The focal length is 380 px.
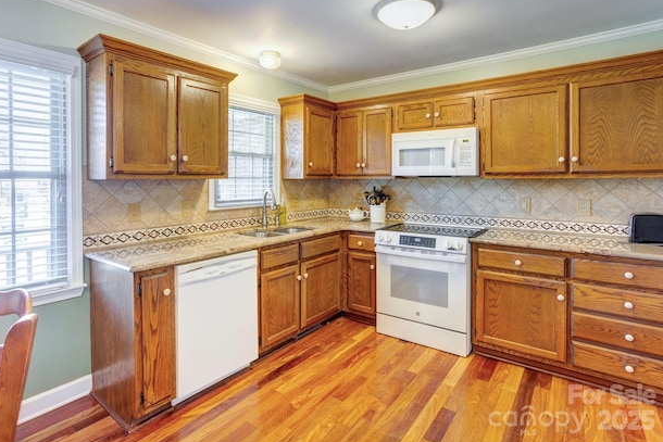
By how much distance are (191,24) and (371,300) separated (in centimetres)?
260

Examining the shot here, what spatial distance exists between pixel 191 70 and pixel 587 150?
2.76 meters

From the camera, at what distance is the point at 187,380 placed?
7.53ft

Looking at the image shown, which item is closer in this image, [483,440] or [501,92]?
[483,440]

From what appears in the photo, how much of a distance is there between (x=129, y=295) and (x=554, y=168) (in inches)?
114

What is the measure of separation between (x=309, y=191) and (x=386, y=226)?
40.5 inches

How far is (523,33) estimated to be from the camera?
2.76 meters

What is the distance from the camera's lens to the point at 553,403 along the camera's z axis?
2.29 m

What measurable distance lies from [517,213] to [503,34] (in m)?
1.42

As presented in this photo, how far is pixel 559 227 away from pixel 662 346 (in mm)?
1073

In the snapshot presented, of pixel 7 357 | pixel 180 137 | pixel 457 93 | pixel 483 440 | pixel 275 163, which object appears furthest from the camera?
pixel 275 163

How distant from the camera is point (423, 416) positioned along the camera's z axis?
218 cm

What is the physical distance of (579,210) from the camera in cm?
295

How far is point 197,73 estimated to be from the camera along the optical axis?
2.57 metres

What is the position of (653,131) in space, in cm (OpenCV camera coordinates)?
(207, -57, 244)

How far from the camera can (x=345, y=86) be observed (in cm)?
419

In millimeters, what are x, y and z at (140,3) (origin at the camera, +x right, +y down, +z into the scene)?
(-1161, -1323, 2304)

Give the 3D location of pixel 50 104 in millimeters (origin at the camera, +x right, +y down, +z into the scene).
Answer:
(-1636, -678, 2214)

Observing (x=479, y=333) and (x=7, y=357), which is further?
(x=479, y=333)

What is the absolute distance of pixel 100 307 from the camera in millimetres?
2309

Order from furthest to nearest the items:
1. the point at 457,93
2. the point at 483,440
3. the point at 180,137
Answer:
1. the point at 457,93
2. the point at 180,137
3. the point at 483,440

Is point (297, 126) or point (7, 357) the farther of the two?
point (297, 126)

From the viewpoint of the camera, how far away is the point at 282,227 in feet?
11.9
